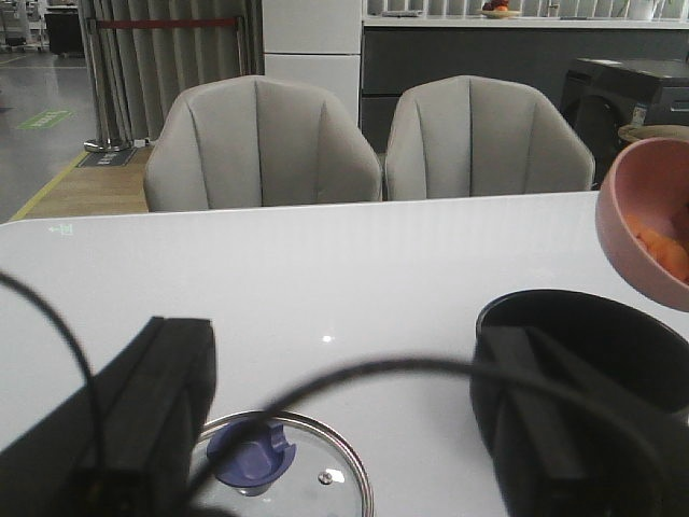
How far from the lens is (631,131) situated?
1.80m

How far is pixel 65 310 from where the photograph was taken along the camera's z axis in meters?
0.62

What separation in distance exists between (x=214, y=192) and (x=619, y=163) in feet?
2.81

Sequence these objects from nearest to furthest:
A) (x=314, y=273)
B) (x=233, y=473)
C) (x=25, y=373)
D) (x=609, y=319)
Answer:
(x=233, y=473) → (x=609, y=319) → (x=25, y=373) → (x=314, y=273)

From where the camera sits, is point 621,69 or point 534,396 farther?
point 621,69

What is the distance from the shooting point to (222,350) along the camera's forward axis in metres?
0.55

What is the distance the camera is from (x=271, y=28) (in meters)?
2.81

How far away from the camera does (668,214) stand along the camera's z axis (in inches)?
16.26

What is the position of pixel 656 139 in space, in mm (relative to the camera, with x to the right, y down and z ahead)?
(227, -71, 391)

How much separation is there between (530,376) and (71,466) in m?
0.09

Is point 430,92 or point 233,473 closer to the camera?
point 233,473

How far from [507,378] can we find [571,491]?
1.03 inches

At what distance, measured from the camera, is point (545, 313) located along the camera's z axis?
0.51 meters

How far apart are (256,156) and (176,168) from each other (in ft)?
0.61

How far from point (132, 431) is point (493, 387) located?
7.5cm

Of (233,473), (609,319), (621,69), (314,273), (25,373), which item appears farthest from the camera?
(621,69)

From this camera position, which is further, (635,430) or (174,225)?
(174,225)

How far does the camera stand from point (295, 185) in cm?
115.2

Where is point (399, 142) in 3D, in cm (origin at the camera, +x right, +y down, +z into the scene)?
(11.7, -20.1, 113.6)

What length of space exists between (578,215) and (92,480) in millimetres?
920

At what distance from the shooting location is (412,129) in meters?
1.16

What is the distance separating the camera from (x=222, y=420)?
45.3cm

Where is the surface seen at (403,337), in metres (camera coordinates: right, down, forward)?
(0.064, 0.111, 0.581)
